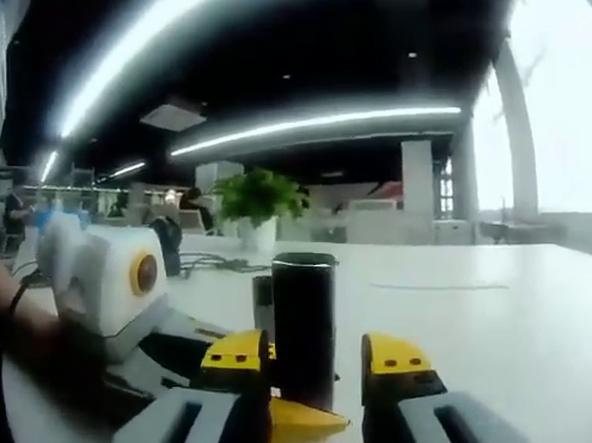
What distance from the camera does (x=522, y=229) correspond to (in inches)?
42.95

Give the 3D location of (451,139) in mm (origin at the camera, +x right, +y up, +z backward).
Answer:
(3225, 1737, -4374)

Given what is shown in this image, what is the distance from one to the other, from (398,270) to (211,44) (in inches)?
110.73

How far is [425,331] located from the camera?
0.259 m

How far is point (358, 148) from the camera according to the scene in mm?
5201

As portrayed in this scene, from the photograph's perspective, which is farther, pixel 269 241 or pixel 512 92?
pixel 512 92

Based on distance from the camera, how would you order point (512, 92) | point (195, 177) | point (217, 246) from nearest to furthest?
point (217, 246) < point (512, 92) < point (195, 177)

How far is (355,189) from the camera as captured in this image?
504.5 cm

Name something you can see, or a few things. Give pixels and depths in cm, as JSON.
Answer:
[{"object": "potted plant", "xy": [256, 200], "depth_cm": 85.5}, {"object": "table", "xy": [529, 324], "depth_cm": 19.8}]

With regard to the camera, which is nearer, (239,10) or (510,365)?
(510,365)

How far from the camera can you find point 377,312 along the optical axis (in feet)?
1.122

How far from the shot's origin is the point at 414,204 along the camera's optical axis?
4.672 m

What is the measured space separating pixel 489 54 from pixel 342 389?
11.322 ft

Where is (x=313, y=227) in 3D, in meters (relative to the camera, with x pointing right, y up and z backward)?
(0.292, -0.098, -4.117)

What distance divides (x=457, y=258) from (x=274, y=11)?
2.415 meters

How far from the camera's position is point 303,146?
5.394m

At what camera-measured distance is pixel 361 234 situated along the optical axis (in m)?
1.428

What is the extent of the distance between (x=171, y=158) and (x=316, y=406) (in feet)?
18.534
